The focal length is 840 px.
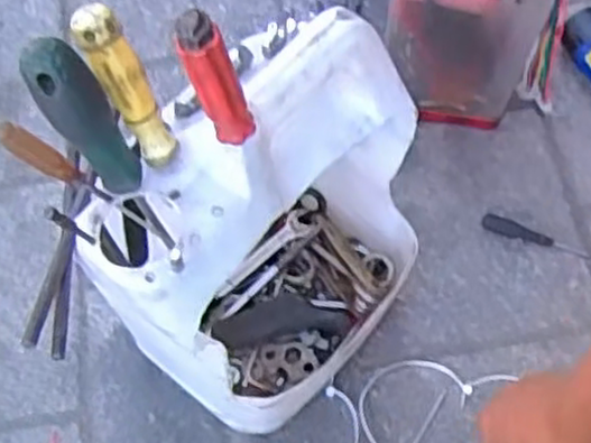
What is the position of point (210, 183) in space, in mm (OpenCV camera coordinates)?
(-50, -23, 494)

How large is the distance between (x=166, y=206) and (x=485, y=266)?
41.7 cm

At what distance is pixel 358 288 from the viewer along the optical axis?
29.86 inches

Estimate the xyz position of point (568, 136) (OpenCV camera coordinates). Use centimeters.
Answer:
(28.3, -8.9, 88.0)

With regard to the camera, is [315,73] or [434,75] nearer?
[315,73]

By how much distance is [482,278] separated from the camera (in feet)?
2.674

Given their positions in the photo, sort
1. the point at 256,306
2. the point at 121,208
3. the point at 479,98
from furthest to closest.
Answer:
the point at 479,98 → the point at 256,306 → the point at 121,208

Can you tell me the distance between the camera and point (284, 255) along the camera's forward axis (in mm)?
795

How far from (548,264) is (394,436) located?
0.750 ft

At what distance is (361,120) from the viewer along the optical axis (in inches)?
21.44

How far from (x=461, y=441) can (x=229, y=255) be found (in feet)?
1.200

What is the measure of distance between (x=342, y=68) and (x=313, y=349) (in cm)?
30.9

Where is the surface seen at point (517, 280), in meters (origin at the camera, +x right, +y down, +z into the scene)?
(0.213, 0.057, 0.813)

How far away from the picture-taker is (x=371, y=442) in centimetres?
74.4

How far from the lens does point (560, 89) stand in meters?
0.904

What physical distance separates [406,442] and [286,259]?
0.648 ft

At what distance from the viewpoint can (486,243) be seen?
0.829m

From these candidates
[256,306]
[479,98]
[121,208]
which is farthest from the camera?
[479,98]

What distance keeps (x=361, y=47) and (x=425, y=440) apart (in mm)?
380

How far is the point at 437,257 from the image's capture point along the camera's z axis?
0.828 m

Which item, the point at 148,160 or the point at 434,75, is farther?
the point at 434,75

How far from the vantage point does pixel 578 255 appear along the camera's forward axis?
0.824 metres
